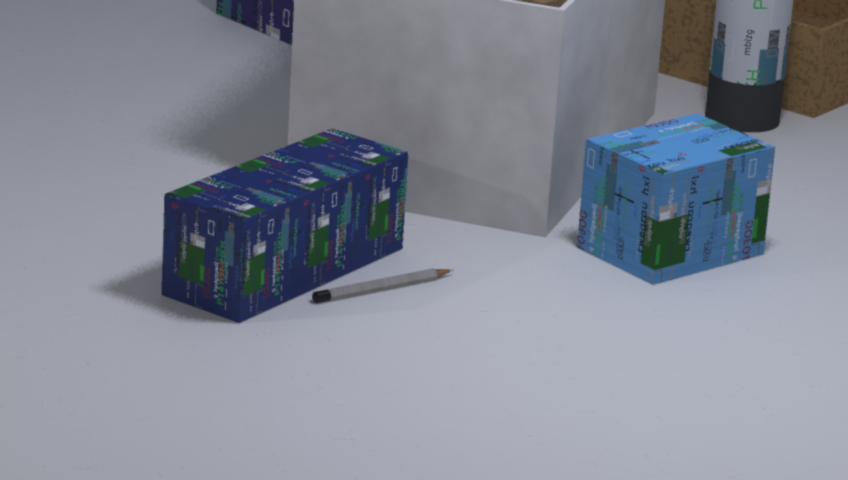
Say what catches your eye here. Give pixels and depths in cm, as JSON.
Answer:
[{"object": "pencil", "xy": [378, 284], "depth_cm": 201.3}]

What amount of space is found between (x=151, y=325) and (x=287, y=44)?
1.983 ft

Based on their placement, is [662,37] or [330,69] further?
[662,37]

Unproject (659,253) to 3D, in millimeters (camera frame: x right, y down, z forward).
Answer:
(162, 9, 2050)

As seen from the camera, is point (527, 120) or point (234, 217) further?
point (527, 120)

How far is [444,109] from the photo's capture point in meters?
2.12

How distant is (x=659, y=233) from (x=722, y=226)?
0.06 metres

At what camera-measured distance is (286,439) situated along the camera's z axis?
179.5 centimetres

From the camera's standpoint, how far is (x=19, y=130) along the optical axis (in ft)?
7.44

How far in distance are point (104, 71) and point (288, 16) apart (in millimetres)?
176

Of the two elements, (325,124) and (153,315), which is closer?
(153,315)

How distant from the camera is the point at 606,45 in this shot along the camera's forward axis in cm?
219.9

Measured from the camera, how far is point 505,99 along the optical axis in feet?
6.89

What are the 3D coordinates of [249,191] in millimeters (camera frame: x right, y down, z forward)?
(-116, -32, 1973)

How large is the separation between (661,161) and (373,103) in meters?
0.22

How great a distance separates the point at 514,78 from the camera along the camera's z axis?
209.4 cm

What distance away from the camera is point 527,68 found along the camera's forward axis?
2088mm

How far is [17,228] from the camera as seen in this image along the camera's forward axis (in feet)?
6.83
